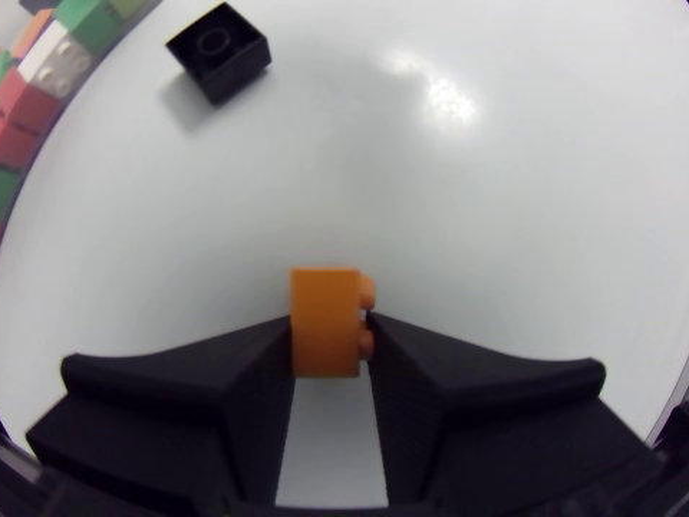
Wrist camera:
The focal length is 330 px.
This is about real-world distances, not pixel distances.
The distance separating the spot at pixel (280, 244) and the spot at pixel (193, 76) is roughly 2.9 inches.
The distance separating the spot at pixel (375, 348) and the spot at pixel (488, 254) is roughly 2.6 inches.
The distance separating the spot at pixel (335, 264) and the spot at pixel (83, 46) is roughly 6.4 inches.
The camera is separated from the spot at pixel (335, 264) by 4.9 inches.
